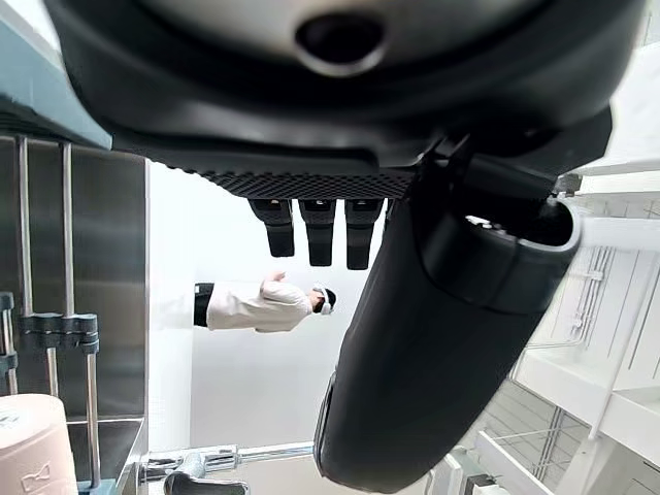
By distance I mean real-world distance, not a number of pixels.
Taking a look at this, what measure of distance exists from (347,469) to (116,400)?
0.47 metres

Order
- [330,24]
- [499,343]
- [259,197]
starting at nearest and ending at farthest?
[330,24]
[499,343]
[259,197]

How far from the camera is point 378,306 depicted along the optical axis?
7.6 centimetres

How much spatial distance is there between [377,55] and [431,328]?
54mm

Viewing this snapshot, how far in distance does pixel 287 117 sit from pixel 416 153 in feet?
0.08

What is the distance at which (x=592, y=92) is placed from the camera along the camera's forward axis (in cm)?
5.0

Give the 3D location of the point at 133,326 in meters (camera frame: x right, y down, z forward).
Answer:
(-0.283, 0.089, 0.422)

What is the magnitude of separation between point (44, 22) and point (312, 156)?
226 millimetres

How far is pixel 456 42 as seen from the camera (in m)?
0.05

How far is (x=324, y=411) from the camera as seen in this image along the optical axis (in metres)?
0.10

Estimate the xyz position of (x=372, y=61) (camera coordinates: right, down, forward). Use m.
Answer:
(0.004, -0.031, 0.048)

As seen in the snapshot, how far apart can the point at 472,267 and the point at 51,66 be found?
210 mm

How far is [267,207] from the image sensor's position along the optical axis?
122 mm

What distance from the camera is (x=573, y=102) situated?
0.167 feet

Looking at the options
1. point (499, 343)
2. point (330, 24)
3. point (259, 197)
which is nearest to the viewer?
point (330, 24)

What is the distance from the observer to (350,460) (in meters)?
0.09

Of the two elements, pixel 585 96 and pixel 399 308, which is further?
pixel 399 308

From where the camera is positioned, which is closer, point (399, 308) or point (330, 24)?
point (330, 24)

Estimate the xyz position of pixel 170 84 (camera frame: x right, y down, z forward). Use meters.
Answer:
(-0.029, -0.030, 0.053)

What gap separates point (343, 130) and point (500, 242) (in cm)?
3.6

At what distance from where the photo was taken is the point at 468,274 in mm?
62

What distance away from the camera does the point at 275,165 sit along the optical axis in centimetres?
6.9

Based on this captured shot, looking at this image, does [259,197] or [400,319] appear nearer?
[400,319]
